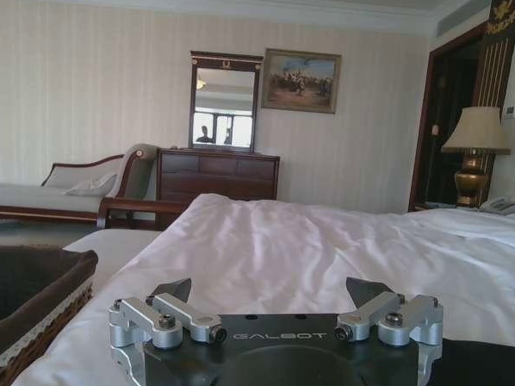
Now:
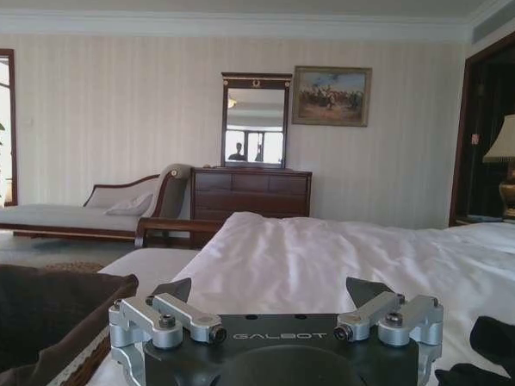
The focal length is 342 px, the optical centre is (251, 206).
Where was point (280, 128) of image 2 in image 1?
[249, 112]
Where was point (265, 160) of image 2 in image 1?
[234, 144]
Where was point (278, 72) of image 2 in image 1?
[249, 54]
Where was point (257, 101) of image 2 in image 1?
[227, 82]
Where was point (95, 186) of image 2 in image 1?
[54, 165]
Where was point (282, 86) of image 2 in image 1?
[252, 69]
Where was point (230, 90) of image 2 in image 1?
[199, 70]
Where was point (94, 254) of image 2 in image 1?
[53, 236]
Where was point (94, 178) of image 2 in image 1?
[53, 157]
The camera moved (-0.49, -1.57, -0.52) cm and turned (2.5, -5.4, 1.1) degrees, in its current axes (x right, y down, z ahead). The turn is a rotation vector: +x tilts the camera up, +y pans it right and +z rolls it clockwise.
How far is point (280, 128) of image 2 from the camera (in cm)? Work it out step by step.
Same point in image 1: (249, 112)
Lens distortion: small
Corrected for the turn = (249, 112) rotated by (-2.5, 5.4, -1.1) degrees = (280, 127)
Shift in y = 127 - 128 = -1 px, too small to triangulate
Depth ~ 362.2 cm
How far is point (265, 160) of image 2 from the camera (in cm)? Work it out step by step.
Same point in image 1: (234, 144)
Lens distortion: small
Corrected for the turn = (234, 144) rotated by (-2.5, 5.4, -1.1) degrees = (265, 159)
Shift in y = 159 - 160 = -1 px, too small to triangulate
Depth ~ 366.9 cm
